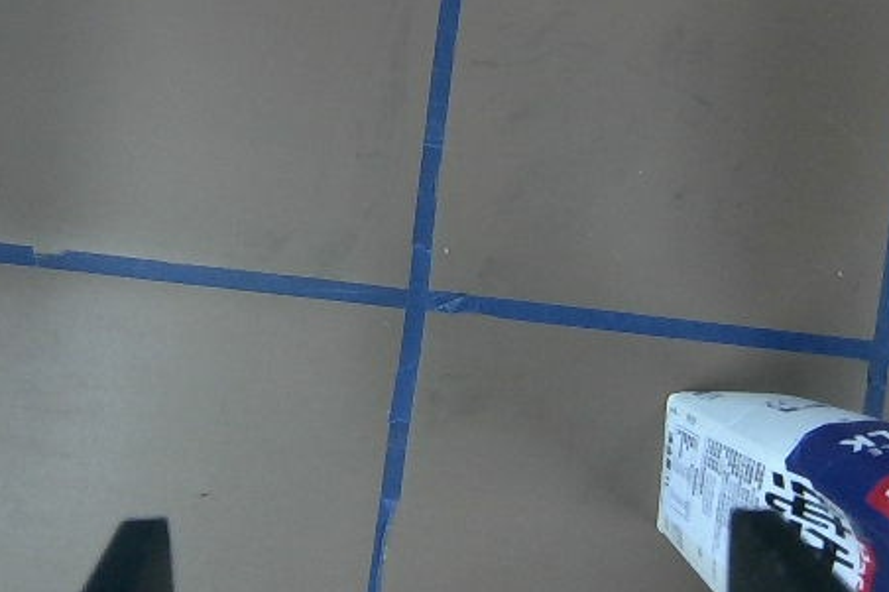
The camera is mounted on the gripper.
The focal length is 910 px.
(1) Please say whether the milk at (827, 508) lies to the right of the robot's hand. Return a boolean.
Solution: True
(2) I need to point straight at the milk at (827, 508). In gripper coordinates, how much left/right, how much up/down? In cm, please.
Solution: 14.7 centimeters right, then 6.8 centimeters down
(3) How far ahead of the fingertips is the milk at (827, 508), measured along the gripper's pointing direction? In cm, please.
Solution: 15.7 centimeters
